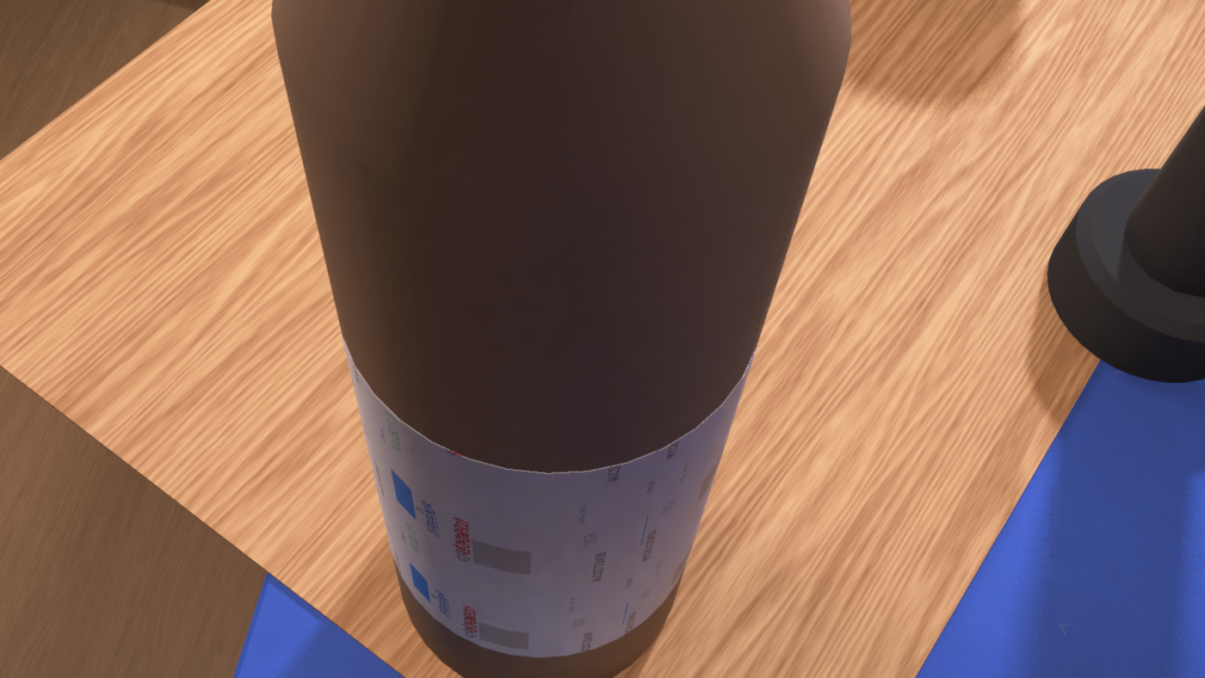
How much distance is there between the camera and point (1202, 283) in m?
0.405

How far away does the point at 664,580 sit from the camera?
31.9 cm

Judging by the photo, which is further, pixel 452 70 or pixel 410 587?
pixel 410 587

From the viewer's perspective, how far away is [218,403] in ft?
1.338

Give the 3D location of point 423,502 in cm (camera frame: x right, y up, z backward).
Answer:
(-3.8, -3.5, -26.4)

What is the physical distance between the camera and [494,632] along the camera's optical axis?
0.317 meters

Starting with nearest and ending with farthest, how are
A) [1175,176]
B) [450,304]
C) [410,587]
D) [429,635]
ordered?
[450,304]
[410,587]
[429,635]
[1175,176]

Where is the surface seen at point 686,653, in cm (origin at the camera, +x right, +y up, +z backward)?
(2.5, -9.5, -37.3)

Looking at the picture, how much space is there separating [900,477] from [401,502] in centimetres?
19.5

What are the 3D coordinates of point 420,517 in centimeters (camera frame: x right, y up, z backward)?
(-4.0, -4.0, -27.3)

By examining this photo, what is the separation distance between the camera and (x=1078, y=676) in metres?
0.379

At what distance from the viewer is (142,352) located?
1.365 feet

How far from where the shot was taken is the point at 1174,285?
410 millimetres

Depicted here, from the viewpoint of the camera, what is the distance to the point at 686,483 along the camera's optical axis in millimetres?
263

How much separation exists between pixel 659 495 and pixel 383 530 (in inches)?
6.16

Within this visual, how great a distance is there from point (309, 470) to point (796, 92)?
0.267 m

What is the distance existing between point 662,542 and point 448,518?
2.09 inches

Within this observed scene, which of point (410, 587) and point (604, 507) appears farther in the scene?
point (410, 587)

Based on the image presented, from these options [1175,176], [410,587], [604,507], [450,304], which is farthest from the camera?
[1175,176]

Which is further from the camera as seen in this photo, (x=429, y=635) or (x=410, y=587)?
(x=429, y=635)

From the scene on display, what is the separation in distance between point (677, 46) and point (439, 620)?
8.48 inches

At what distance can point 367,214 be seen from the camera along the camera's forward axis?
18.0 centimetres

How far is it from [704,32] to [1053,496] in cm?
30.2
